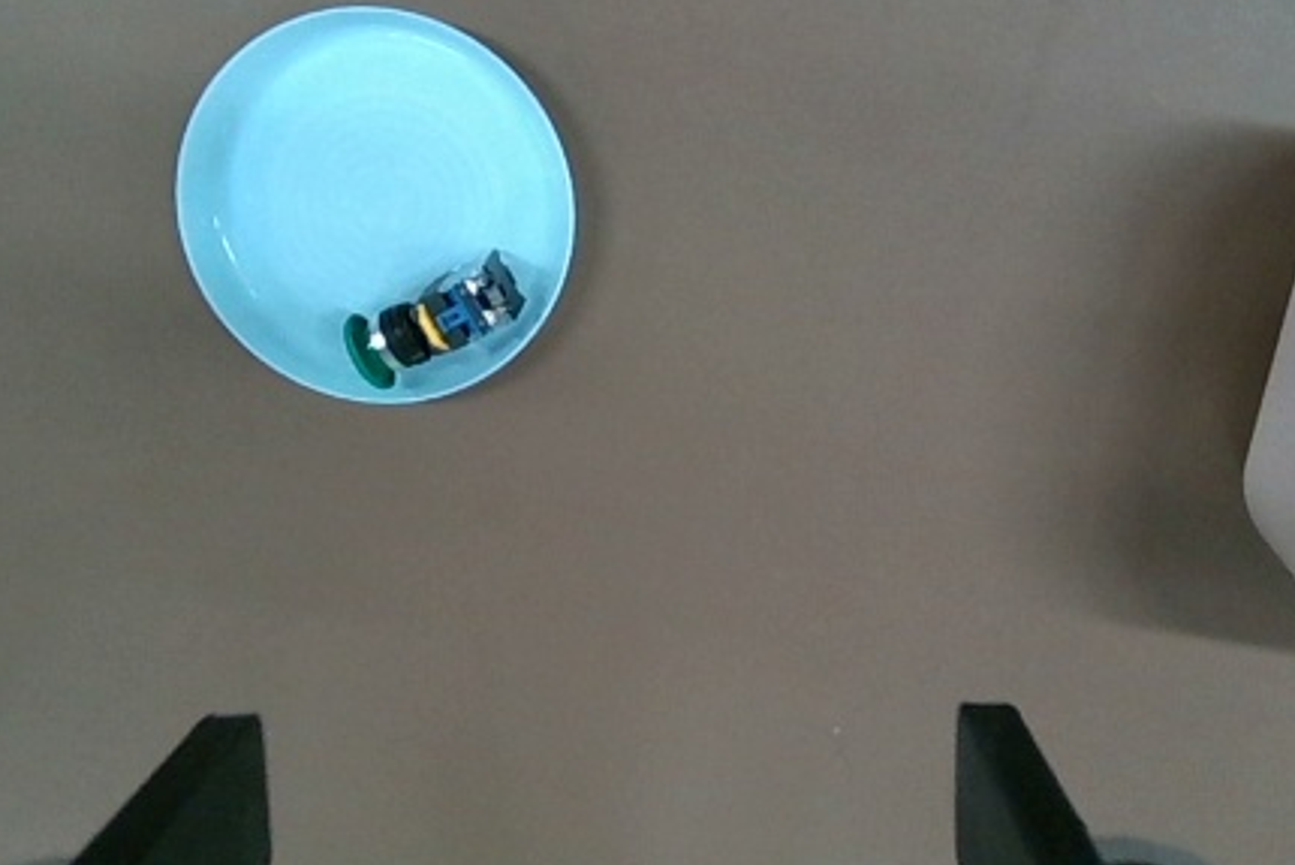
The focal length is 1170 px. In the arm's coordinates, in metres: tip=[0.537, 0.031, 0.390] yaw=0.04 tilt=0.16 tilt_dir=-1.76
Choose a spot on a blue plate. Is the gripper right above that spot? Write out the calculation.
Blue plate: pixel (365, 149)
Spot straight below the gripper: (701, 219)
Gap right in the picture: about -0.156 m
Gap up in the picture: about 0.035 m
Picture right, in the arm's axes = (cos(yaw), sin(yaw)) = (cos(0.04), sin(0.04)) = (0.999, 0.040)
Picture up, in the arm's axes = (-sin(yaw), cos(yaw)) = (-0.040, 0.999)
Move = gap right * picture right + gap up * picture up = -0.156 * (0.999, 0.040) + 0.035 * (-0.040, 0.999) = (-0.157, 0.029) m
Goal = tip + move = (0.537, 0.031) + (-0.157, 0.029) = (0.380, 0.060) m
Length of the move = sqrt((-0.157)^2 + 0.029^2) = 0.160 m
Lined up (within 0.02 m)? 0.160 >= 0.02, so no
